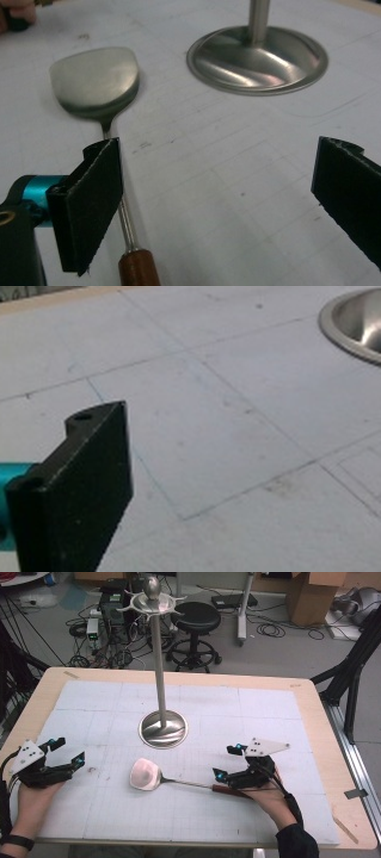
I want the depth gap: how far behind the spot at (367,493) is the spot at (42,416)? 63 mm
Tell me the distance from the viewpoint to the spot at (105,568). 159 mm
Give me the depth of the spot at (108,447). 95 mm
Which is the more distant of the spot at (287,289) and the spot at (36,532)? the spot at (287,289)
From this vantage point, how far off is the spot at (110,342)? 304 mm
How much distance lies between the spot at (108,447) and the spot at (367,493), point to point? 121 mm
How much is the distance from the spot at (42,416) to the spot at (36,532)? 175 mm
